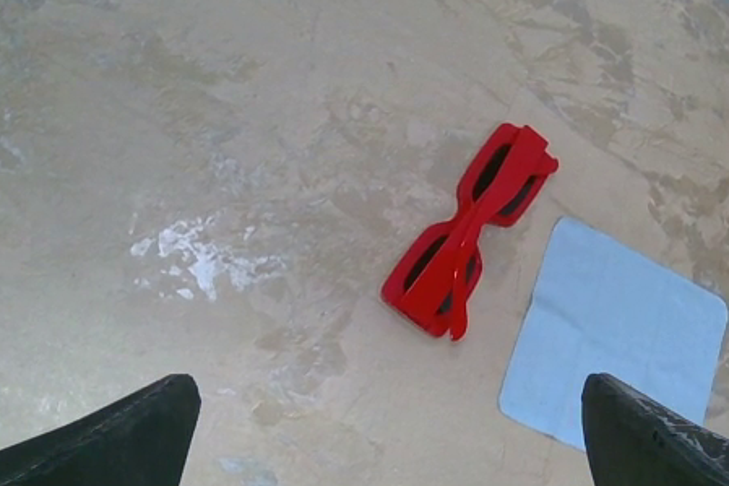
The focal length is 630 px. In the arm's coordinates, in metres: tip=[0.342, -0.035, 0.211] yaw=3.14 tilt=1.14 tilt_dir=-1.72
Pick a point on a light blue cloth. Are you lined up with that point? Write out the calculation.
Light blue cloth: at (611, 312)
Spot straight below the gripper: (290, 433)
Gap right in the image ≈ 0.197 m
Gap up in the image ≈ 0.077 m
Image right, in the arm's axes = (cos(yaw), sin(yaw)) = (cos(3.14), sin(3.14)) = (-1.000, 0.002)
Image up, in the arm's axes = (-sin(yaw), cos(yaw)) = (-0.002, -1.000)
Move = gap right * image right + gap up * image up = 0.197 * (-1.000, 0.002) + 0.077 * (-0.002, -1.000) = (-0.197, -0.077) m
Target = tip + move = (0.342, -0.035) + (-0.197, -0.077) = (0.145, -0.112) m
Length of the move = sqrt((-0.197)^2 + (-0.077)^2) = 0.212 m
Lined up (within 0.02 m)? 0.212 >= 0.02, so no
